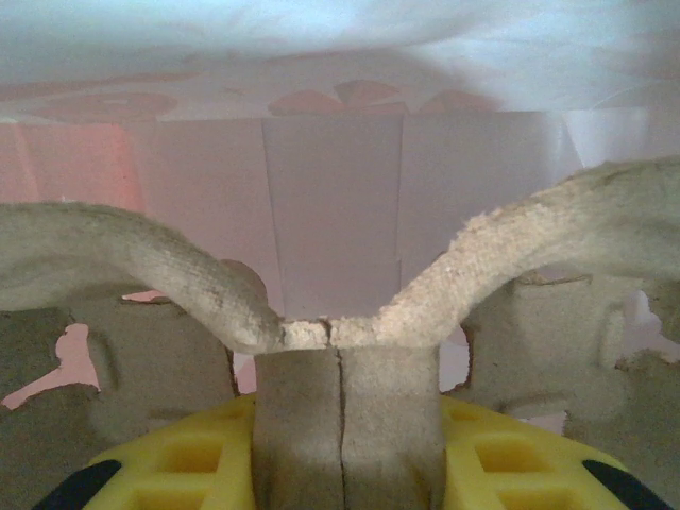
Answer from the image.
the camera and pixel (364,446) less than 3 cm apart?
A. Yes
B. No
B.
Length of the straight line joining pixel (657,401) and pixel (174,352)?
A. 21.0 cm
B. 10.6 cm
B.
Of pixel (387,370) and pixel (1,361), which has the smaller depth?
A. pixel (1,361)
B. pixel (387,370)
B.
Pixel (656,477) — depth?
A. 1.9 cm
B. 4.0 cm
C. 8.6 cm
C.
